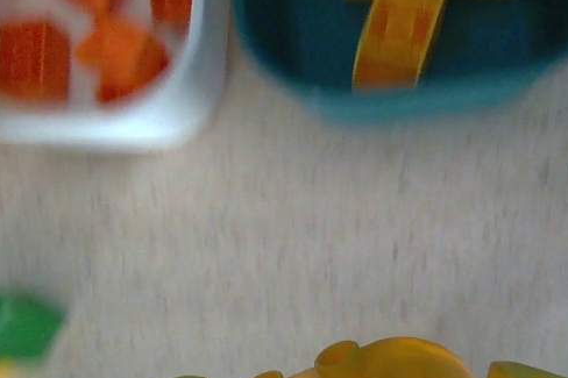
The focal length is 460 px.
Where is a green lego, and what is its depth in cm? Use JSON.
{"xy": [15, 328], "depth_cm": 24.0}
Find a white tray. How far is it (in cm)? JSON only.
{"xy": [171, 111], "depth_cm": 22.1}
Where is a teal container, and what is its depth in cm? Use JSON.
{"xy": [298, 27], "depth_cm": 26.4}
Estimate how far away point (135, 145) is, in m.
0.263
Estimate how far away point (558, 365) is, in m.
0.222
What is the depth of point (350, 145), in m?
0.254
